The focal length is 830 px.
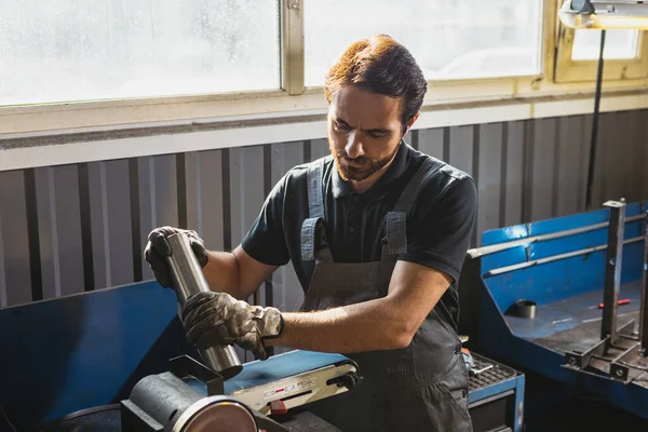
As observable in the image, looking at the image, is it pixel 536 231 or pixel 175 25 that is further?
pixel 536 231

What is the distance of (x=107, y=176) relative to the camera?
2.35 metres

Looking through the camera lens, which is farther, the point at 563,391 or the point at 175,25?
the point at 563,391

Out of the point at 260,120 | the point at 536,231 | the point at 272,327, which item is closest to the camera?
the point at 272,327

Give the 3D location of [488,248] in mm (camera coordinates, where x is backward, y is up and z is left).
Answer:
(-3154, -125, -624)

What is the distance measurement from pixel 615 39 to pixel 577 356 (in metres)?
1.67

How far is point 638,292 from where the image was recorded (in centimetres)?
357

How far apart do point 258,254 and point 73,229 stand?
0.60m

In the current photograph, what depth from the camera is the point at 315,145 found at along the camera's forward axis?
2799 millimetres

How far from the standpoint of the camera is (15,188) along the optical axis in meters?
2.20

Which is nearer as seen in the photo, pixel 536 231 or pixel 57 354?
pixel 57 354

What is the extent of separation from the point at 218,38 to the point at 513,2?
1341 millimetres

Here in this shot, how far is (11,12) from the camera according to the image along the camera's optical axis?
86.7 inches

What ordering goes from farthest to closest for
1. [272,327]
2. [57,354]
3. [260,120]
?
1. [260,120]
2. [57,354]
3. [272,327]

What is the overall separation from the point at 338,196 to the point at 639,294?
2.09m

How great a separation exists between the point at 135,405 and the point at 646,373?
1.83 metres

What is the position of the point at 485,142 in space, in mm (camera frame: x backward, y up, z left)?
(-3260, 290, -632)

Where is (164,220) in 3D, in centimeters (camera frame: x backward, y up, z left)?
(-248, -1, 47)

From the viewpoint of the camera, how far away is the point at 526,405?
11.1 ft

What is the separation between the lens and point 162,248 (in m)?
1.66

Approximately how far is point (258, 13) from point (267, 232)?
3.02 feet

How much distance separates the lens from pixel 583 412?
3.51 metres

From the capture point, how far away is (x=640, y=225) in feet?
12.0
